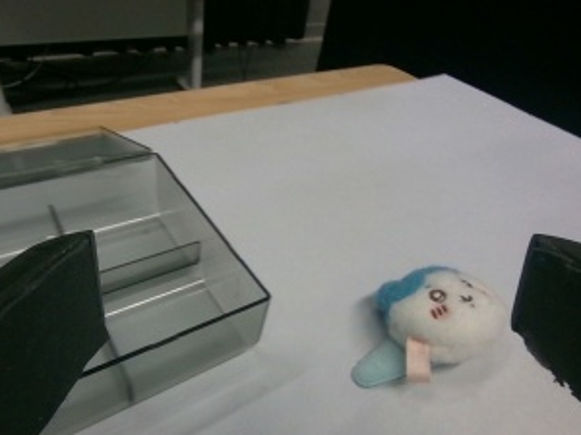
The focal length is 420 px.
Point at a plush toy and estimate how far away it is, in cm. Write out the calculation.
Position in the image: (442, 312)
Edge pixels: (396, 280), (440, 364)
Apparent size = √((440 - 396)² + (364 - 280)²) = 95 px
Actual size ≈ 4.5 cm
Depth = focal length · actual size / apparent size = 420 · 4.5 / 95 = 19.9 cm
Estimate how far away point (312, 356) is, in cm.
20.8
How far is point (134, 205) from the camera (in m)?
0.258
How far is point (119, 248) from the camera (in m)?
0.244
